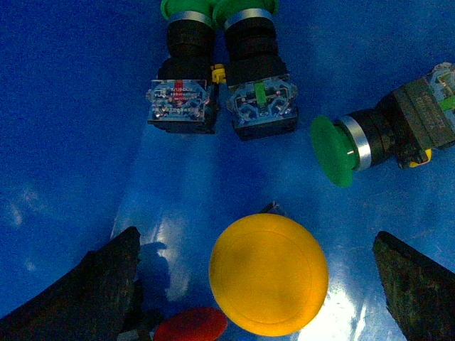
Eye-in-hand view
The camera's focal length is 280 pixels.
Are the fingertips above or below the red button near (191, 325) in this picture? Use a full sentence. The fingertips appear above the red button near (191, 325) in the picture.
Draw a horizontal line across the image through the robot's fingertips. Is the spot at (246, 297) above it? No.
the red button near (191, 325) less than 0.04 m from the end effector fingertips No.
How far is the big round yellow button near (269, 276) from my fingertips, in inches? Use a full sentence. From the fingertips, the distance to the big round yellow button near (269, 276) comes to 0.7 in.
